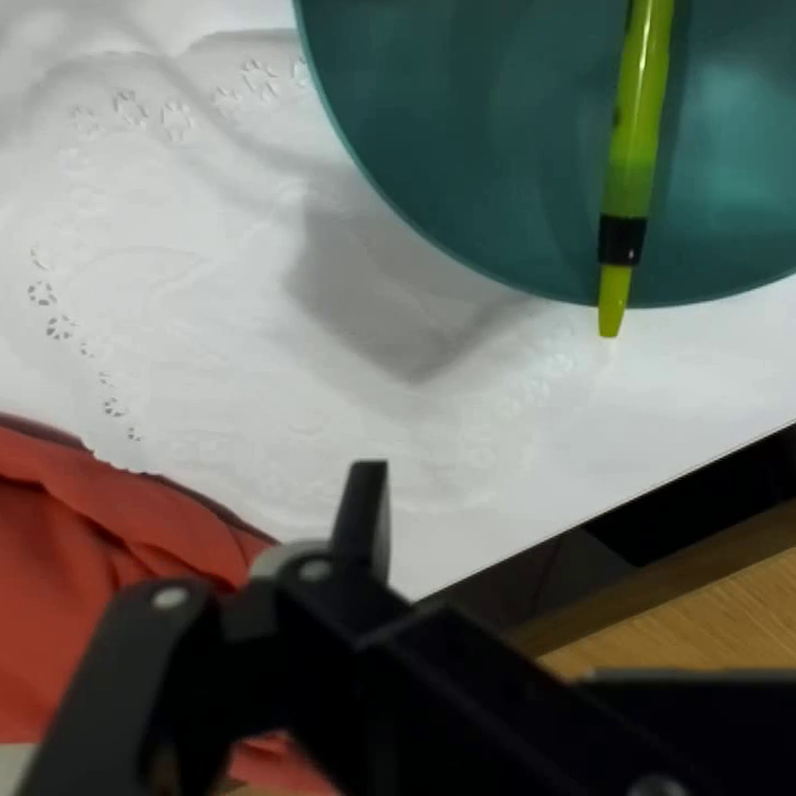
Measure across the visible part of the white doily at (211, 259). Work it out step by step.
Actual size ~ 25.3 cm
Edge pixels: (35, 93), (470, 504)
Apparent size = sqrt((470 - 35)**2 + (504 - 93)**2) = 598 px
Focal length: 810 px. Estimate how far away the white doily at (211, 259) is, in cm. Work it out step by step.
Depth = focal length * actual size / apparent size = 810 * 25.3 / 598 = 34.3 cm
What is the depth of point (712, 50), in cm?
25.1
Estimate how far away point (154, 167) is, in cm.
28.4
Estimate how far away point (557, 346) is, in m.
0.34
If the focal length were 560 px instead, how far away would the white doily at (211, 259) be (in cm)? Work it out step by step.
Depth = focal length * actual size / apparent size = 560 * 25.3 / 598 = 23.7 cm
